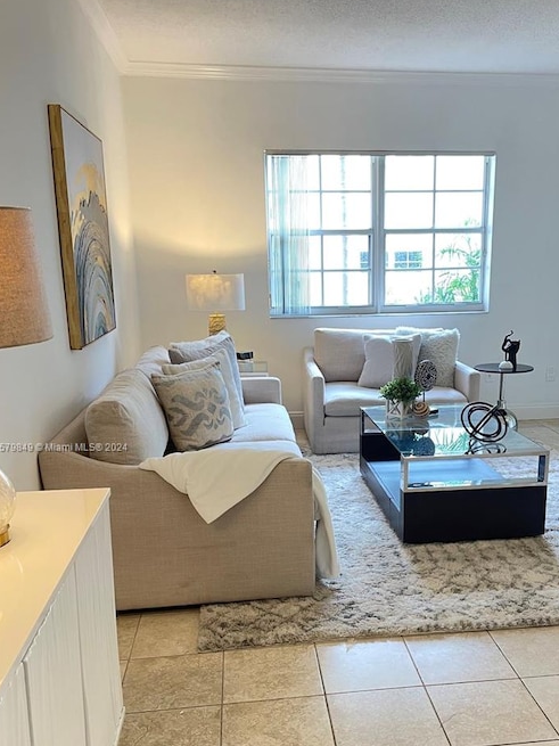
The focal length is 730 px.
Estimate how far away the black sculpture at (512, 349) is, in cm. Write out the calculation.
Opposite edges: (513, 331), (507, 368)
True size ~ 25.3 cm
Apparent size = sqrt((513 - 507)**2 + (368 - 331)**2) = 37 px
Distance from the camera = focal length * true size / apparent size = 730 * 25.3 / 37 = 499.2 cm
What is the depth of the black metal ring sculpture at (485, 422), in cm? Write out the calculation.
Opposite edges: (461, 423), (509, 423)
True size ~ 26.3 cm
Apparent size = 509 - 461 = 48 px
Distance from the camera = focal length * true size / apparent size = 730 * 26.3 / 48 = 400.0 cm
